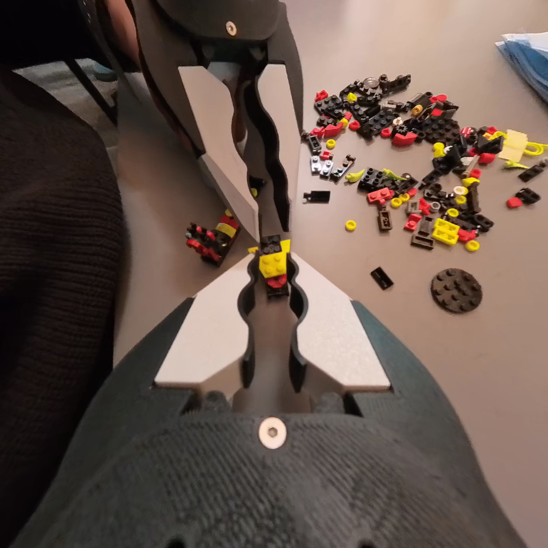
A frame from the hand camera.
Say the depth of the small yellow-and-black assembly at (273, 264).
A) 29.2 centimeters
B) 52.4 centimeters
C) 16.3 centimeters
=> C
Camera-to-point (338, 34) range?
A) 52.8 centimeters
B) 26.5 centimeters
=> B
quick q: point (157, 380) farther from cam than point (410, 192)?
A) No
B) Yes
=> A
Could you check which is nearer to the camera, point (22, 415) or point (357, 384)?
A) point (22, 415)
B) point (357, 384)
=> B
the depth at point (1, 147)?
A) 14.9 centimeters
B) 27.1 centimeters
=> A
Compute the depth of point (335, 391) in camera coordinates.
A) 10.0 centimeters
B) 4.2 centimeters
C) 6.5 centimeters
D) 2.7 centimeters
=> C
